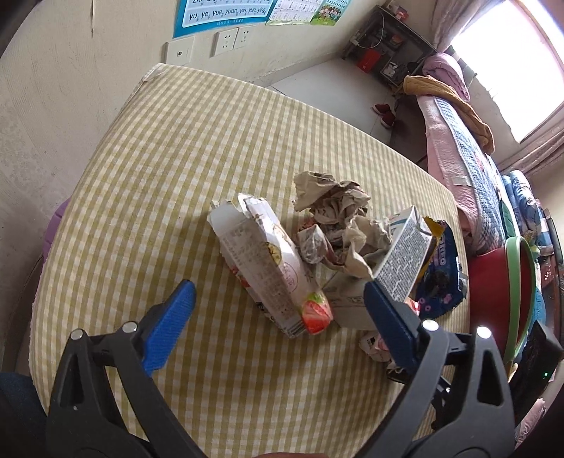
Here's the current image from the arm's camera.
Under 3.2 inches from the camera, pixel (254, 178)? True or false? False
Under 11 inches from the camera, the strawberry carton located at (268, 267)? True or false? True
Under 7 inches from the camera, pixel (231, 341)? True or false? True
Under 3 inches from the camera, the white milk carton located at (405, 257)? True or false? False
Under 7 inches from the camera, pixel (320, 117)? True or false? False
